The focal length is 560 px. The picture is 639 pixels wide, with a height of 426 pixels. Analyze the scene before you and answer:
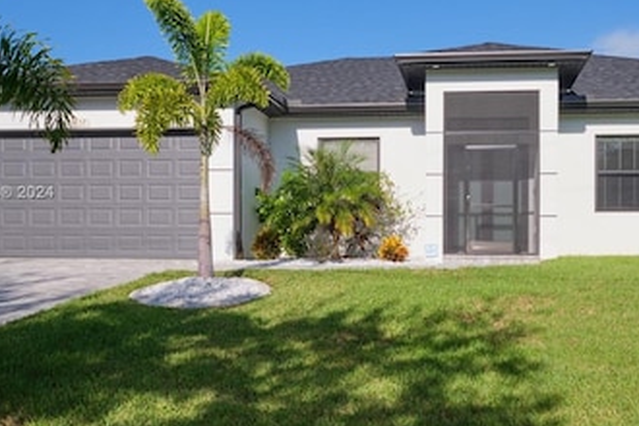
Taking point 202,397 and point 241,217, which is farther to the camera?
point 241,217

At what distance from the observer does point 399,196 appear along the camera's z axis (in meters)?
13.6

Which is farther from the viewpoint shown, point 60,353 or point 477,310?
point 477,310

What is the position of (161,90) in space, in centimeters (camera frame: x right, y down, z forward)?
(-215, -176, 846)

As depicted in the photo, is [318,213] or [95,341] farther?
[318,213]

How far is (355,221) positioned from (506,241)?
389 centimetres

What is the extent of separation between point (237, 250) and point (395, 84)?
19.9ft

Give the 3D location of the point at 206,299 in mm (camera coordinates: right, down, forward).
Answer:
(-1476, 1167, 8180)

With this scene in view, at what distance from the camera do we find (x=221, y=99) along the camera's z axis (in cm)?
858

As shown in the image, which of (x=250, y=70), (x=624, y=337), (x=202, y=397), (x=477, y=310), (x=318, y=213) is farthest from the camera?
(x=318, y=213)

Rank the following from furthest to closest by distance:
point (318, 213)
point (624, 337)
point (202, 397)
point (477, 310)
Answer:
point (318, 213) > point (477, 310) > point (624, 337) > point (202, 397)

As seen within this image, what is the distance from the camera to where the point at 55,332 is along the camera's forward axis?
6.76m

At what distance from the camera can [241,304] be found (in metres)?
7.99

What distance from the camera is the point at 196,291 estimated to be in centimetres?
849

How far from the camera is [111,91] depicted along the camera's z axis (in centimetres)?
1278

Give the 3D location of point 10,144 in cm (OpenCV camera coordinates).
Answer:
(-647, -152, 1354)

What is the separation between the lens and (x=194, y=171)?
1261 cm

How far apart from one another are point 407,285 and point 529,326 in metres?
2.61

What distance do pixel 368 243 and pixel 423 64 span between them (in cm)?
421

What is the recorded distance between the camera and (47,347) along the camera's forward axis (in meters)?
6.16

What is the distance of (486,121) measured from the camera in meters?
12.2

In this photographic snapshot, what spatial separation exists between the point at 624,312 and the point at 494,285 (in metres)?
2.14

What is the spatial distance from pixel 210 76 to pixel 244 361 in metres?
5.02
